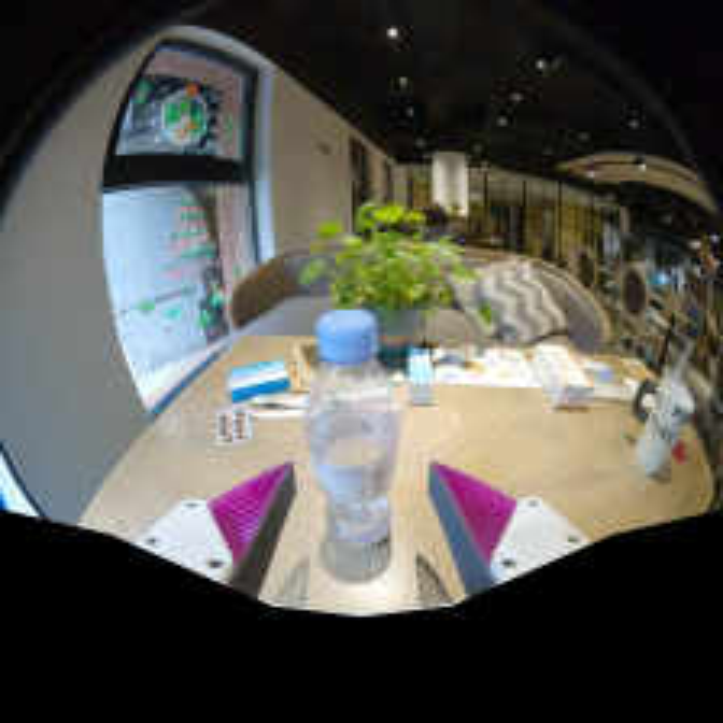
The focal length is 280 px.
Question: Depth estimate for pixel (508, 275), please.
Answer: roughly 1.210 m

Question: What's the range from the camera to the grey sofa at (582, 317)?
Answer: roughly 1.031 m

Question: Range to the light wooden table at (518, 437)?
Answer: roughly 0.347 m

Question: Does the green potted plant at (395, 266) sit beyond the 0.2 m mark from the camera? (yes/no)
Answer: yes

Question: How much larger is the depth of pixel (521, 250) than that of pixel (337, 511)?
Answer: roughly 4.918 m

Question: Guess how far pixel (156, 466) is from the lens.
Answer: roughly 0.295 m

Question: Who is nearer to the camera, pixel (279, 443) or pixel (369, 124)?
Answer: pixel (279, 443)

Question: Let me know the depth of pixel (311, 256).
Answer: roughly 1.493 m

